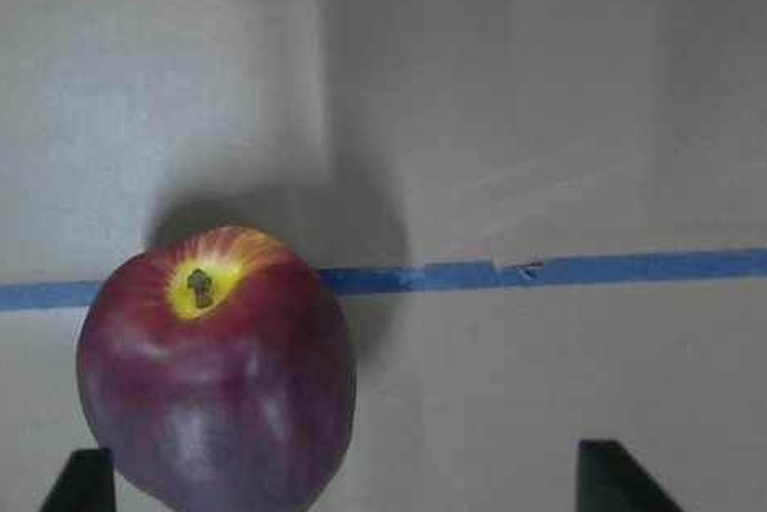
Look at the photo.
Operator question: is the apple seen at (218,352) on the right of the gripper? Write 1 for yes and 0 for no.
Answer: 0
